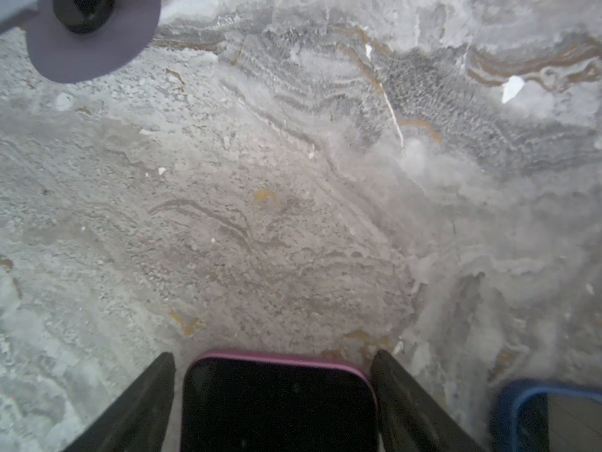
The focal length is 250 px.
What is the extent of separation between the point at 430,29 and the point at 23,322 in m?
0.229

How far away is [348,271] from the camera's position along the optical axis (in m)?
0.108

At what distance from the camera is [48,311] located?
0.105 meters

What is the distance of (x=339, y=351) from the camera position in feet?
0.339

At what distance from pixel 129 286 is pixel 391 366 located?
4.33 inches

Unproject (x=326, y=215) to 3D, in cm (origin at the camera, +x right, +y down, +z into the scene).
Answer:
(1.0, -0.4, 11.1)

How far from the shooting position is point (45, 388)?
100 mm

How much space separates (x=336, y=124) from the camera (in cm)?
11.7

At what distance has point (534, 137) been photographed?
0.115m

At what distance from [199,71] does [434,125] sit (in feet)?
0.372

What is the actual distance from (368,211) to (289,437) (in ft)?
0.284

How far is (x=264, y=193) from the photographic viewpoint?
0.369 ft

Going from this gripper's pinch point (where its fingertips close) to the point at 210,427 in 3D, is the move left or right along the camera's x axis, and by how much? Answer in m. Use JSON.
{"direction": "left", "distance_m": 0.022}

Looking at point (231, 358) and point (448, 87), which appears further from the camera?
point (448, 87)

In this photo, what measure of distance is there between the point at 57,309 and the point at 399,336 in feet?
0.496

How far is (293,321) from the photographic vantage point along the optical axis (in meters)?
0.105

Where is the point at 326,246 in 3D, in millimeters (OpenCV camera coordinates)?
(10, 8, 109)

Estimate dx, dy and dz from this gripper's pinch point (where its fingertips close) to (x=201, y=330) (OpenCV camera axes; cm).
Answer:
(-3.0, -0.7, 1.0)

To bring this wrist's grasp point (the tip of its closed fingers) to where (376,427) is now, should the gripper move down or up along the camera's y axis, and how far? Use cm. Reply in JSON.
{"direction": "down", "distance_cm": 1.8}

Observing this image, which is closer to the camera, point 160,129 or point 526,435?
point 526,435

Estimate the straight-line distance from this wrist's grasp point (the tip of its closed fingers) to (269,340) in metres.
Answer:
0.011

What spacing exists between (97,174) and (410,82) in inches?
6.09

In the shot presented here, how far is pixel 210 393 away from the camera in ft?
0.309

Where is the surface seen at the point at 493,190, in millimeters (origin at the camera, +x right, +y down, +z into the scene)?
(77, -14, 112)
